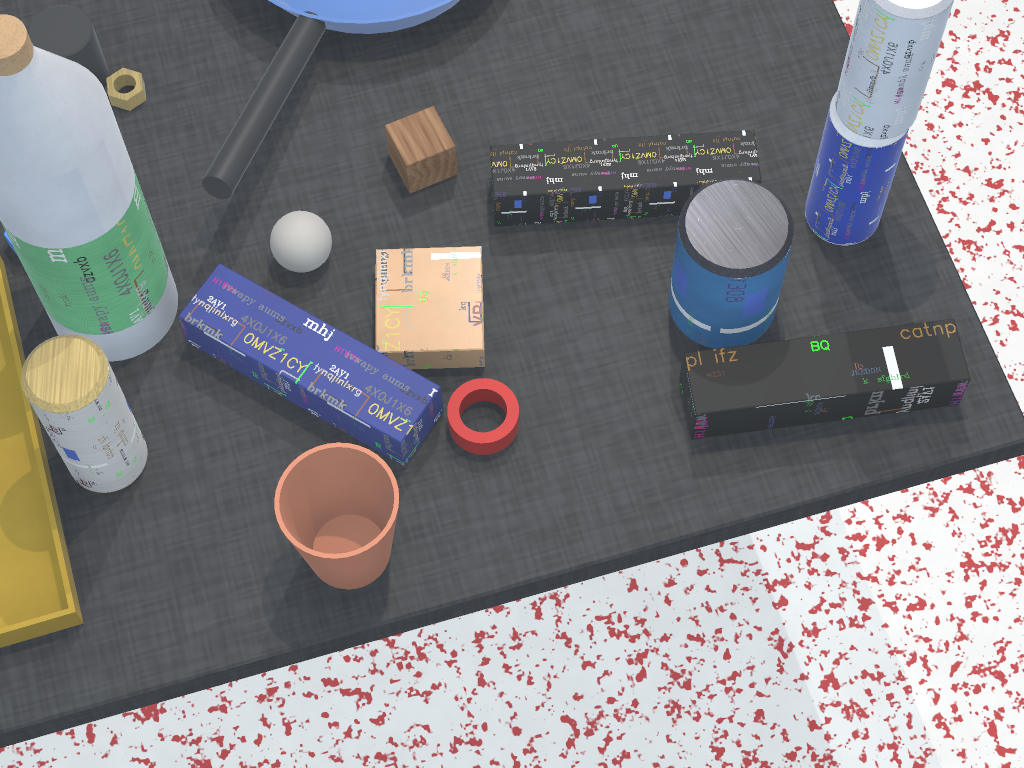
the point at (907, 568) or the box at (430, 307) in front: the box at (430, 307)
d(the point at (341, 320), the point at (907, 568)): 0.92 m
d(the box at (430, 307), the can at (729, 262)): 0.21 m
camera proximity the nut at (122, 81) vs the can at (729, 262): the can
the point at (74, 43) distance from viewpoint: 1.33 m
